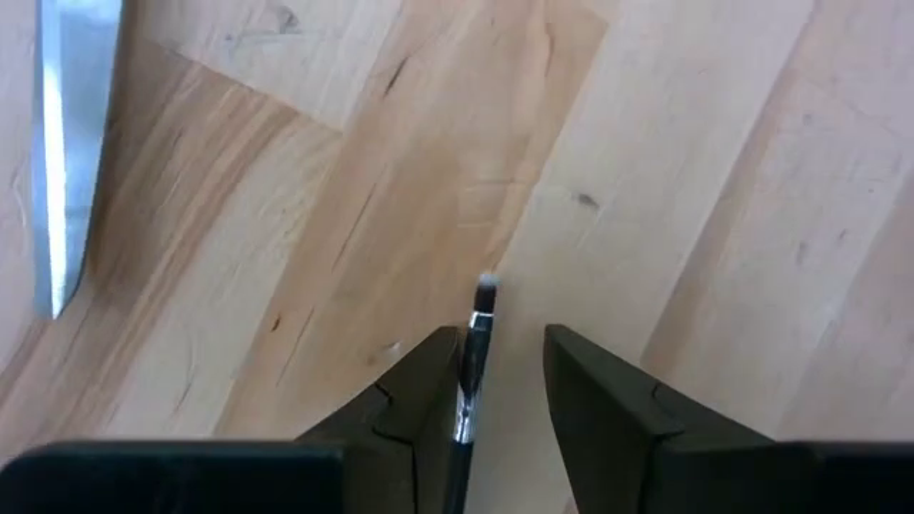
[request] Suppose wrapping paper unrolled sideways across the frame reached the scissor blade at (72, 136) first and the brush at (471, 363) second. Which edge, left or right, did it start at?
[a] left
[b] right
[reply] [a]
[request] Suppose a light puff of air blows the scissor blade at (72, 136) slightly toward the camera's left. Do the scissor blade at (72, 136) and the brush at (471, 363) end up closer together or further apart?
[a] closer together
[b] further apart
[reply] [b]
